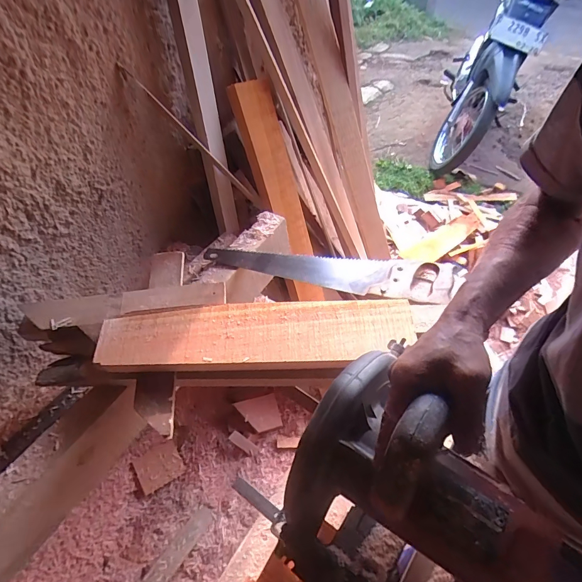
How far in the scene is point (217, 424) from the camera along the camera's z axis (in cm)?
126.6

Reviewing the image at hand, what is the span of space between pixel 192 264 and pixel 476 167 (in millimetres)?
2110

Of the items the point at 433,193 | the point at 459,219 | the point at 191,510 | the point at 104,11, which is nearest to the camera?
the point at 104,11

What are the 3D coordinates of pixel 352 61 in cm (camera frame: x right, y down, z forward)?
(17.2, -63.5, 103.6)

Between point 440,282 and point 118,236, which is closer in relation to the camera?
point 440,282

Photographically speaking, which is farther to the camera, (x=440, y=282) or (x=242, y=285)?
(x=242, y=285)

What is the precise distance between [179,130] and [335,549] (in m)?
0.858

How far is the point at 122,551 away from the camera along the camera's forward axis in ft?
3.432

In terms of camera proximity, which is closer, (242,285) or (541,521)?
(541,521)

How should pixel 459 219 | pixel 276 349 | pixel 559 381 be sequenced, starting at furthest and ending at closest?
pixel 459 219, pixel 276 349, pixel 559 381

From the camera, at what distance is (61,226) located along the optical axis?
0.734 meters

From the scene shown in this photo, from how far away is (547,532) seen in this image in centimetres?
30.8

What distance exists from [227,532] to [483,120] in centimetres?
221.6

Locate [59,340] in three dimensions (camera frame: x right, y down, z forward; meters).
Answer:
(-0.405, 0.086, 0.653)

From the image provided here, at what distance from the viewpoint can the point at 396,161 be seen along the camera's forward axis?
247.2 cm

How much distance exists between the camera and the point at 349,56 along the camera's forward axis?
102.3 centimetres

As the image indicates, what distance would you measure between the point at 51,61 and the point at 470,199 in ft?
6.720

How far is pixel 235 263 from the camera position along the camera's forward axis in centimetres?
79.1

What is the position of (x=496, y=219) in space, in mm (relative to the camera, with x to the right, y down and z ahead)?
(1023, -356, 1863)

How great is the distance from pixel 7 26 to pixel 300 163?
749 mm

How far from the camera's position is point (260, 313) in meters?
0.629

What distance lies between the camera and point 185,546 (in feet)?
3.417

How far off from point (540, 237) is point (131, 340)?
0.573 meters
